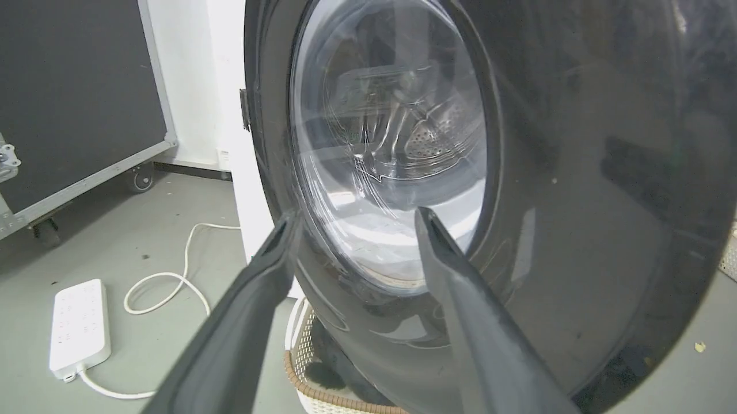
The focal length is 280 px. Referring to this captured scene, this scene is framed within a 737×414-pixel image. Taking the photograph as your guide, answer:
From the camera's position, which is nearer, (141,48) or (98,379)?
(98,379)

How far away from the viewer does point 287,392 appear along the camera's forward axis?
20.29 inches

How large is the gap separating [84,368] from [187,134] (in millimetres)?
881

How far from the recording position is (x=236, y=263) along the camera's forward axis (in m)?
0.790

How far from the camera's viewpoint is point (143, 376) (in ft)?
1.701

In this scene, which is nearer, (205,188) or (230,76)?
(230,76)

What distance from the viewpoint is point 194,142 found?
3.767ft

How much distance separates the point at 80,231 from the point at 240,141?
84.7 cm

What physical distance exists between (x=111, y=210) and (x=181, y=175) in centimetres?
30.4

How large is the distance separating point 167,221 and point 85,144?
32.4 centimetres

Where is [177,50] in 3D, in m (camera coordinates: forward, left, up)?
(0.967, 0.669, 0.532)

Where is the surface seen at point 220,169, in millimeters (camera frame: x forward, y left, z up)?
(1195, 623, 129)

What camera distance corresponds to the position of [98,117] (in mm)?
823

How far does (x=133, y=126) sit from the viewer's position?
95.1 cm

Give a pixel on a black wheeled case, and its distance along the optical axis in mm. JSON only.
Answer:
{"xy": [74, 104], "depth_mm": 747}

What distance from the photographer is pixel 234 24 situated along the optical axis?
1.284 feet

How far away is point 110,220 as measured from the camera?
36.90 inches

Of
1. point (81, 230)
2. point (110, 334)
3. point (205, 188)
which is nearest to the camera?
point (110, 334)
